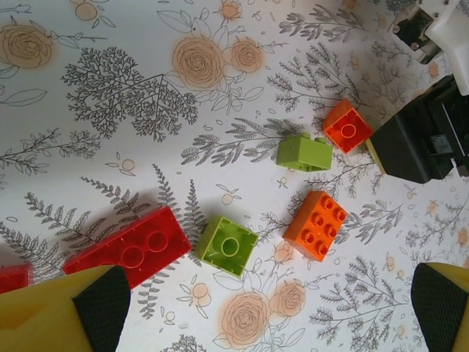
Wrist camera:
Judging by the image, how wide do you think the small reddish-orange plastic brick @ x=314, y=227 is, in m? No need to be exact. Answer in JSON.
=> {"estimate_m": 0.04}
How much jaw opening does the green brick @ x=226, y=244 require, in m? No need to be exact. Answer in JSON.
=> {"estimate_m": 0.04}
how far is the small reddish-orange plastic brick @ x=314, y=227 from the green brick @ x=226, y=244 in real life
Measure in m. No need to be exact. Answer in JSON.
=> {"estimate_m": 0.07}
